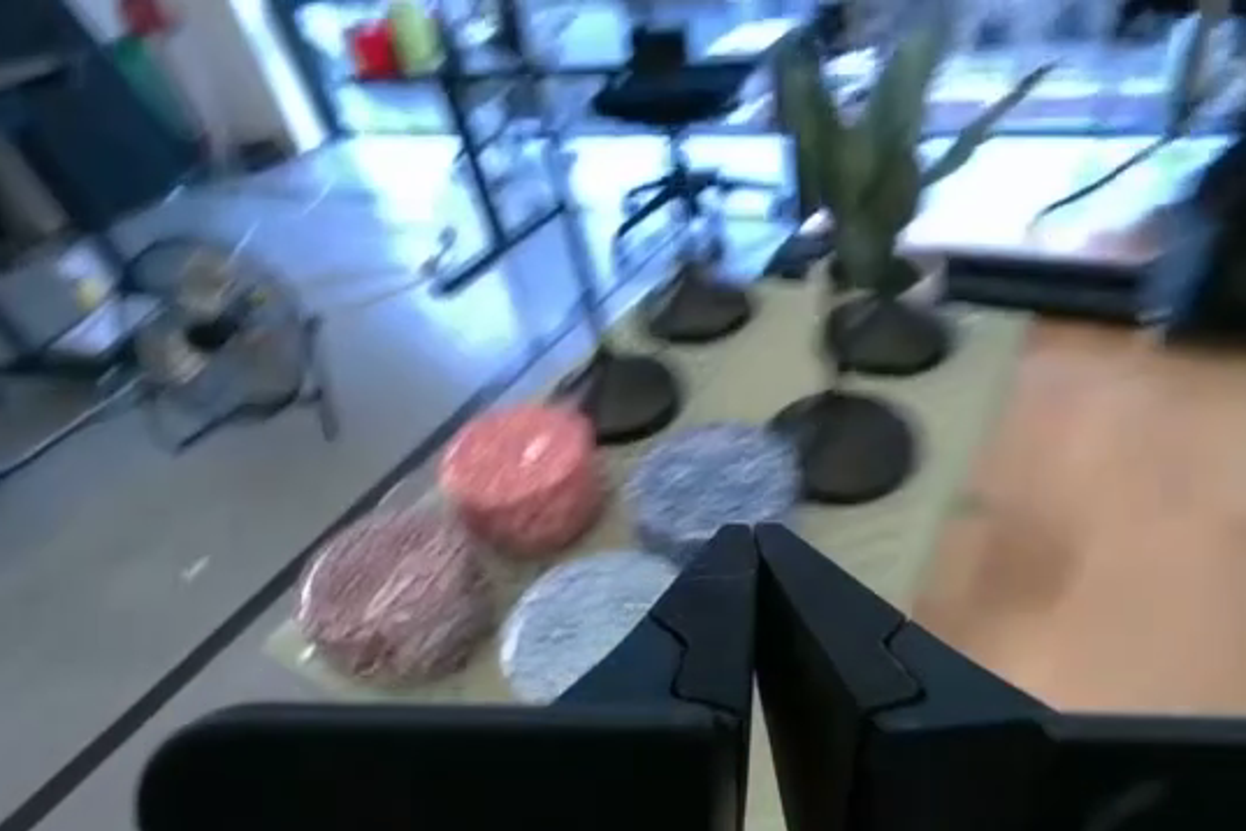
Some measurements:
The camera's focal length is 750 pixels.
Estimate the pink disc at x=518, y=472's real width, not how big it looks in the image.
A gripper closing on the pink disc at x=518, y=472 needs an opening of about 6 centimetres.

